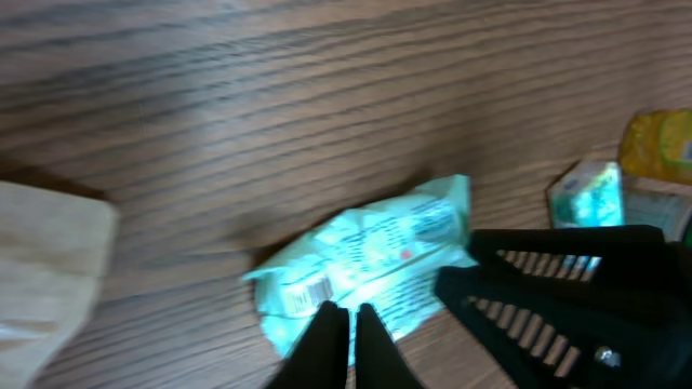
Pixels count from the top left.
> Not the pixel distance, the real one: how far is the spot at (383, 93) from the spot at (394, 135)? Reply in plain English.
Straight-line distance, the spot at (383, 93) to the spot at (394, 135): 0.9 inches.
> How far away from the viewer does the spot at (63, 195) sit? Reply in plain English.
From the viewpoint of this photo, the spot at (63, 195) is 5.0 inches away.
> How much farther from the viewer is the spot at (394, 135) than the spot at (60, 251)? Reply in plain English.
The depth of the spot at (394, 135) exceeds that of the spot at (60, 251) by 3.0 inches.
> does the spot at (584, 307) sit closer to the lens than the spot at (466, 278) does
Yes.
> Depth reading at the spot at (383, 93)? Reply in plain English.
From where the picture was taken, the spot at (383, 93) is about 7.4 inches away.
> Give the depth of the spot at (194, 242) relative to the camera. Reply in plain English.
The depth at the spot at (194, 242) is 6.2 inches.
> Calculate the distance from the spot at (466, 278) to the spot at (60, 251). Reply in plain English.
In the real scene, the spot at (466, 278) and the spot at (60, 251) are separated by 6.1 inches, point to point.
